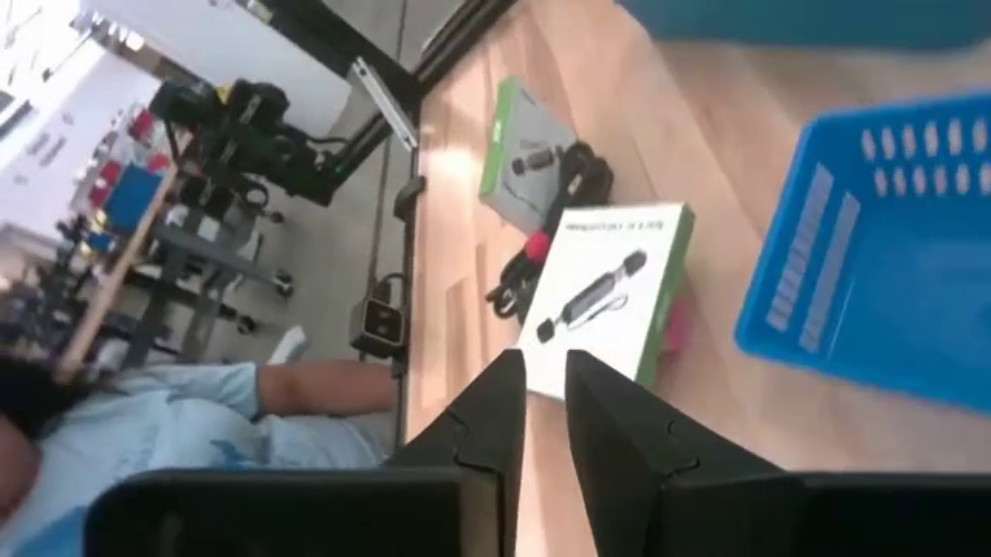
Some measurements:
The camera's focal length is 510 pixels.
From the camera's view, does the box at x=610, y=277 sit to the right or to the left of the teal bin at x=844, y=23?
left
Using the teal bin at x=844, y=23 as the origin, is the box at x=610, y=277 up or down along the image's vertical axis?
down
